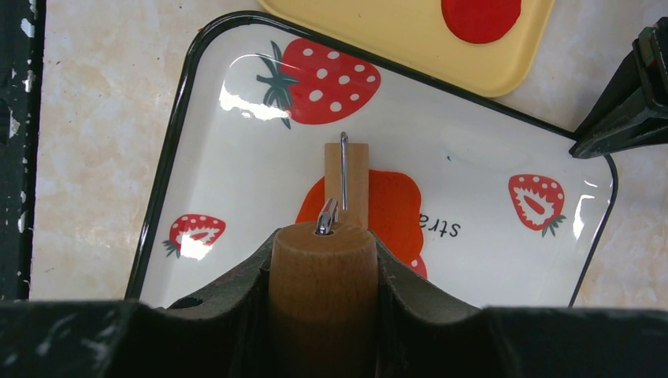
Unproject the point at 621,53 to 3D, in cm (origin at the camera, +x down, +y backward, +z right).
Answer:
(-11.7, -28.7, 24.5)

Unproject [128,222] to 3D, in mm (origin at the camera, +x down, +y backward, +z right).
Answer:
(22, -240, -146)

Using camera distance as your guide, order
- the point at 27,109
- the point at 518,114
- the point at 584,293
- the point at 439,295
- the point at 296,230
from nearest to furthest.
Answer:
the point at 439,295 → the point at 296,230 → the point at 27,109 → the point at 518,114 → the point at 584,293

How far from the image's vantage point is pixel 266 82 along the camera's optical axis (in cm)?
24.0

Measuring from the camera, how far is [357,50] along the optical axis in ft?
0.81

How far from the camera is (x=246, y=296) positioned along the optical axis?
78 mm

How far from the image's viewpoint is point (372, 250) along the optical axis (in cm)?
10.5

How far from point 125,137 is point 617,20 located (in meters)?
0.40

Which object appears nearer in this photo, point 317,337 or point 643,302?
point 317,337

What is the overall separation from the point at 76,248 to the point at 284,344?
0.22 metres

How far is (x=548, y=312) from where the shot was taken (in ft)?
0.11

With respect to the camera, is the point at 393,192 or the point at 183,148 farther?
the point at 393,192

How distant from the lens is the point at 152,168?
237 millimetres

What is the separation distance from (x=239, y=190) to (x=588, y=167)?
29.9cm

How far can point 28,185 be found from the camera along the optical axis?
0.739 feet

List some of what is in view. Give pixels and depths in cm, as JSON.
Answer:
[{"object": "wooden roller", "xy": [324, 291], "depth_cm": 9.3}, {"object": "dough", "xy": [393, 206], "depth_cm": 27.0}]

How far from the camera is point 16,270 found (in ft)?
0.76

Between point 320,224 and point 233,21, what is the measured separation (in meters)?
0.18
